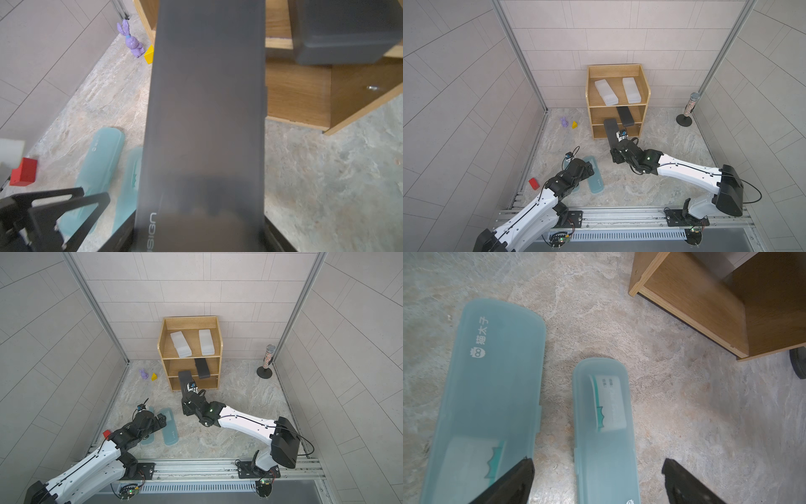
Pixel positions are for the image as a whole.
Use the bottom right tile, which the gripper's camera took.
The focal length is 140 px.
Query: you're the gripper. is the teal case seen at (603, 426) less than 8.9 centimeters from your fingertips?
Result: Yes.
